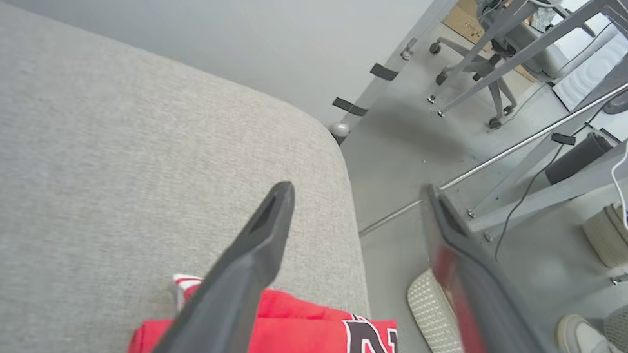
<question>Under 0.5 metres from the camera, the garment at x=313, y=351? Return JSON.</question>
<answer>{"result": true}</answer>
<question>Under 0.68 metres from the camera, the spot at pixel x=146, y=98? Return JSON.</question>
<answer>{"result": true}</answer>
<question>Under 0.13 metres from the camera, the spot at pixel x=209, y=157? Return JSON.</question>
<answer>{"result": false}</answer>
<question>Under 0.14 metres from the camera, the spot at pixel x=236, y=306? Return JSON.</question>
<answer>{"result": true}</answer>
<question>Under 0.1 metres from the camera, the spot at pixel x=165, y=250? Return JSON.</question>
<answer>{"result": false}</answer>
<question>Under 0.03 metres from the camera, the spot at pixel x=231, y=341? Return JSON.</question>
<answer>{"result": false}</answer>
